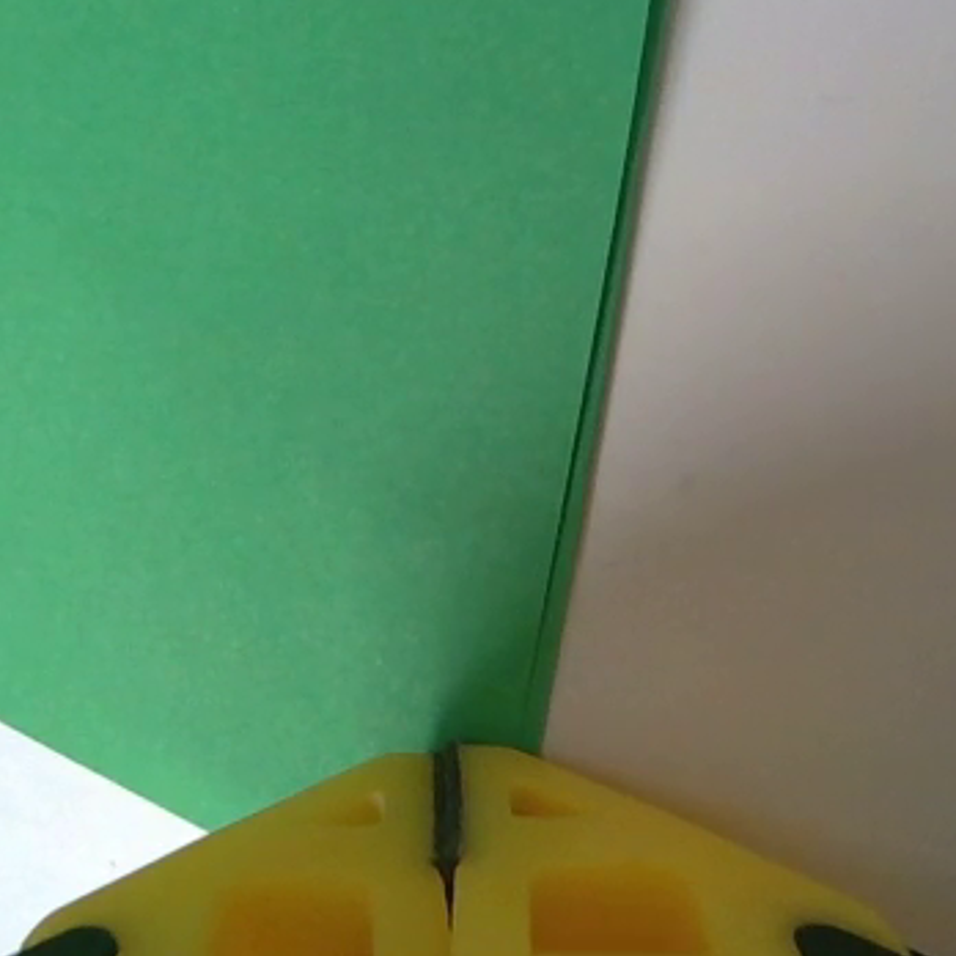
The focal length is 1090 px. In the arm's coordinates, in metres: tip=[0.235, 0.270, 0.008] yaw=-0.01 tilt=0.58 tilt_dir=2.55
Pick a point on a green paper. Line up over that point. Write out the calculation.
Green paper: at (229, 133)
Spot straight below the gripper: (461, 803)
Offset right in the picture ≈ -0.021 m
Offset up in the picture ≈ 0.058 m
Picture right, in the arm's axes = (cos(yaw), sin(yaw)) = (cos(-0.01), sin(-0.01)) = (1.000, -0.010)
Picture up, in the arm's axes = (-sin(yaw), cos(yaw)) = (0.010, 1.000)
Move = offset right × picture right + offset up × picture up = -0.021 × (1.000, -0.010) + 0.058 × (0.010, 1.000) = (-0.020, 0.058) m
New position = tip + move = (0.235, 0.270) + (-0.020, 0.058) = (0.215, 0.328) m
Distance to move = √((-0.020)² + 0.058²) = 0.061 m
Lined up to begin with (within 0.02 m)? 0.061 ≥ 0.02, so no
